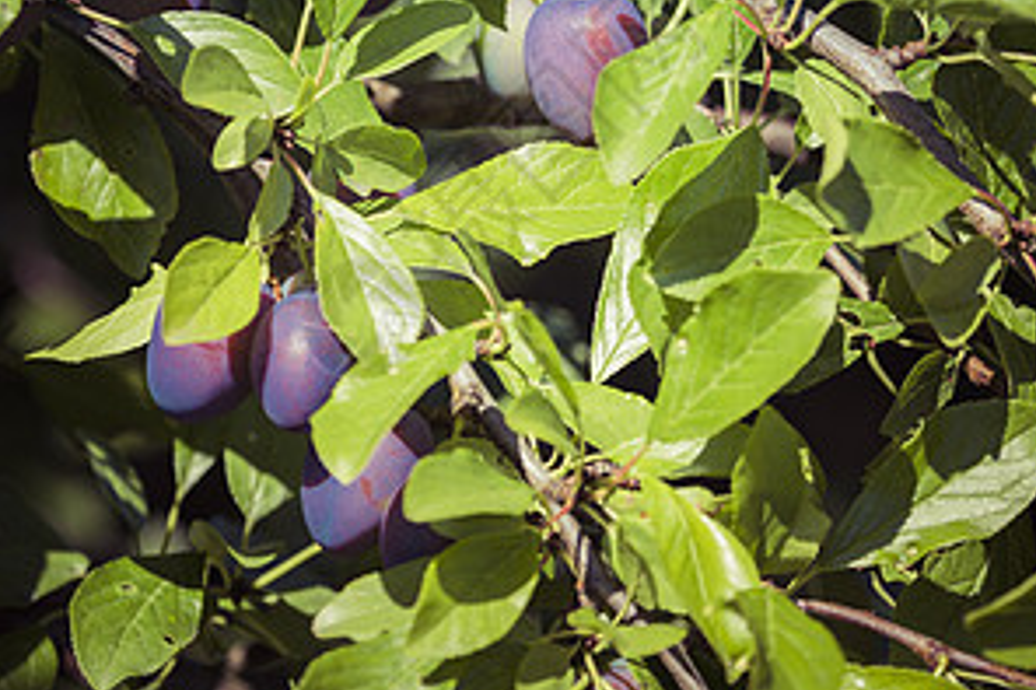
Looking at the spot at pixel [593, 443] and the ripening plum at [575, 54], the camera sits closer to the spot at pixel [593, 443].
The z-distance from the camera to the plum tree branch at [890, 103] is 47 centimeters.
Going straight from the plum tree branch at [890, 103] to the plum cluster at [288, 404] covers 17 centimeters.
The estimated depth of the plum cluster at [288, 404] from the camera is 51 centimeters.
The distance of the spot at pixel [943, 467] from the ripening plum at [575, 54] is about 16 centimeters.
